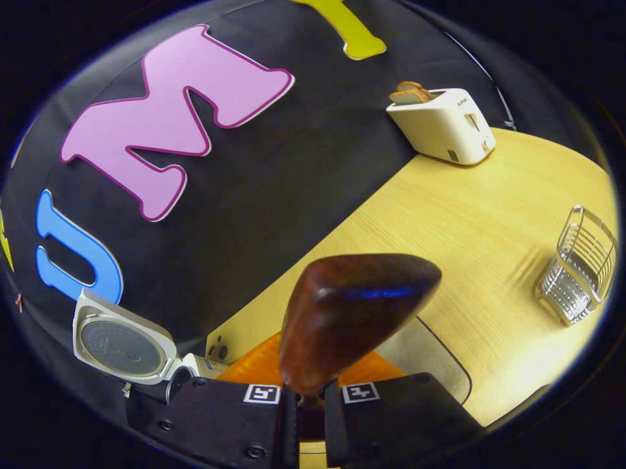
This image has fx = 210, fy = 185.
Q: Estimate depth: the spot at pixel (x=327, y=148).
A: 38.8cm.
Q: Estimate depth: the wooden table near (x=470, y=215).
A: 28.2cm.
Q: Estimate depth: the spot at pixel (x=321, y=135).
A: 36.7cm.
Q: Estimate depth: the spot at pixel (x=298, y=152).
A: 36.8cm.
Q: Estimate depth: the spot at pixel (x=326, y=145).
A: 38.3cm.
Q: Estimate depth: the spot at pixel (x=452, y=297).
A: 23.1cm.
